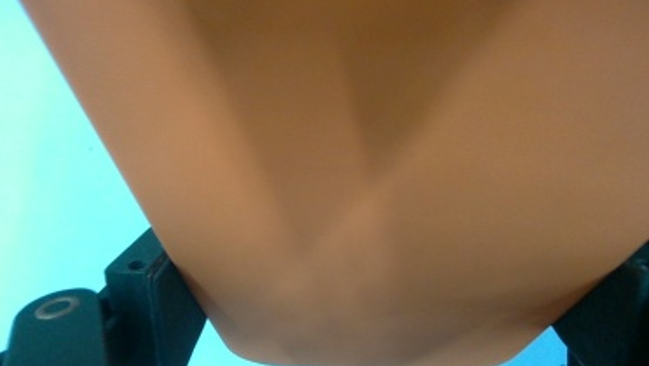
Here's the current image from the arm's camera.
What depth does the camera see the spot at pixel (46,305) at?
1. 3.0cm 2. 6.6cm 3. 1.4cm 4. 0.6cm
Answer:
2
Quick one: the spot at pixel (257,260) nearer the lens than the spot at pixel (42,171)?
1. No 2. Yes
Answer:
2
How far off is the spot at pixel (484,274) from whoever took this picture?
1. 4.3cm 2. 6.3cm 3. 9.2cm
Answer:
2
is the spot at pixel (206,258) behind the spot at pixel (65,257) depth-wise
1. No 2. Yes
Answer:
1
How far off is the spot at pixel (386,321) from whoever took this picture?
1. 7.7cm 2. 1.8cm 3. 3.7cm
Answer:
1
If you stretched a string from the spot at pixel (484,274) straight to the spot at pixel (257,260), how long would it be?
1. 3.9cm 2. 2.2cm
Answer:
1
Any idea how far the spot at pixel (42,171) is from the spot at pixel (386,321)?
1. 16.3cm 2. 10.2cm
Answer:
1
